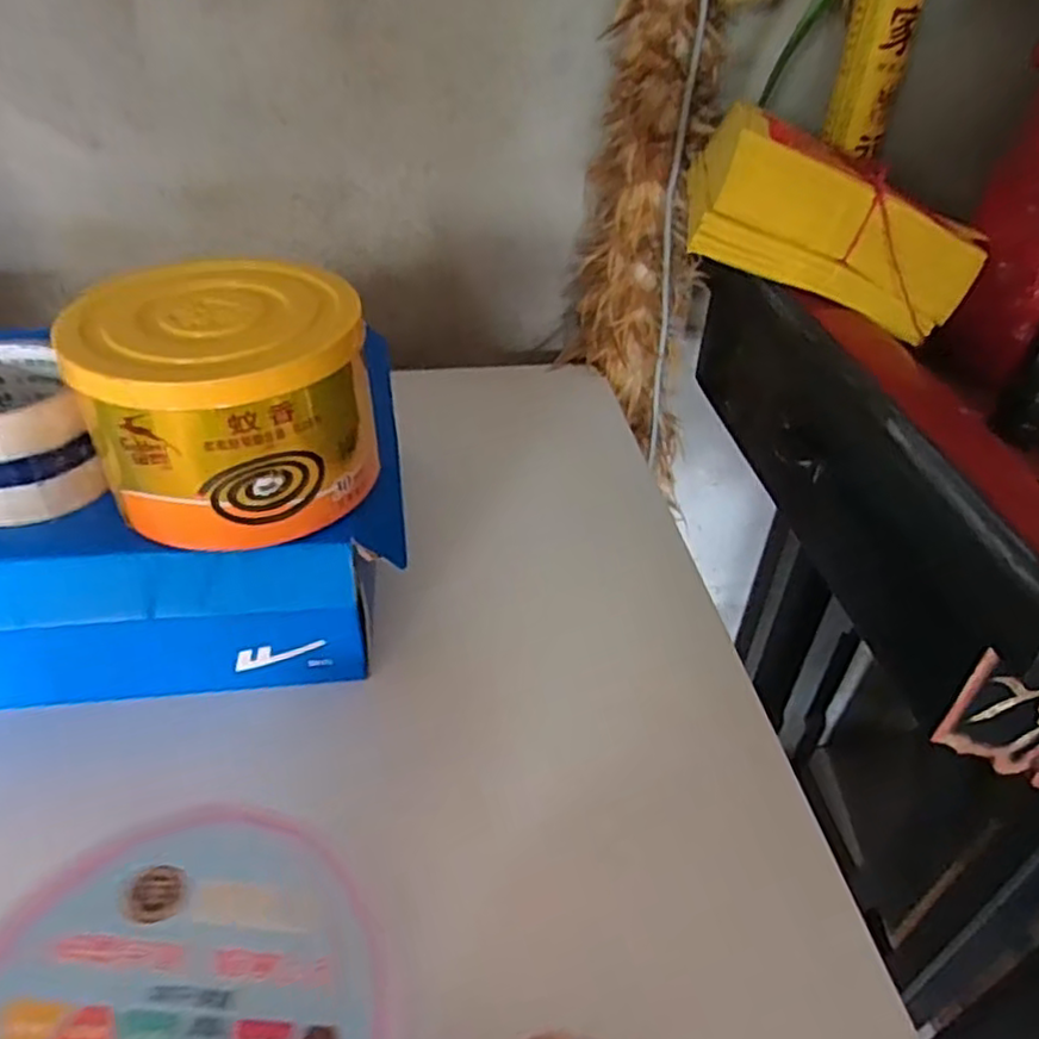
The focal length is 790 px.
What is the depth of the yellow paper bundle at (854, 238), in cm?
51.9
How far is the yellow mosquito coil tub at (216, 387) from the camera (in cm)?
40.7
